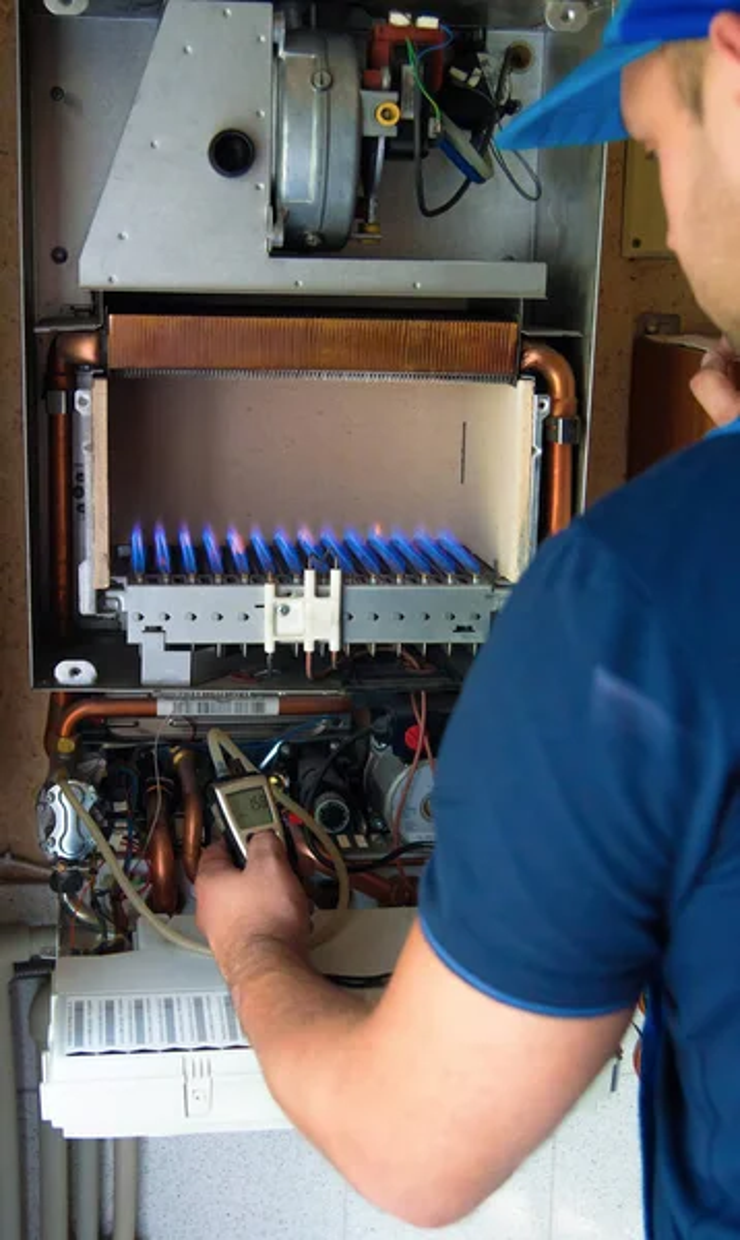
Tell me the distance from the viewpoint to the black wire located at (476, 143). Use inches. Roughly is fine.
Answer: 57
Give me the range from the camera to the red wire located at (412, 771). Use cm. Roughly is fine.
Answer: 147
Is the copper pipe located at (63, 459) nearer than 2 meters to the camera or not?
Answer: yes
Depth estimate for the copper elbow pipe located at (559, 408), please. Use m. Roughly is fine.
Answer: 1.43
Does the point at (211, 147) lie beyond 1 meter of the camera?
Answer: yes
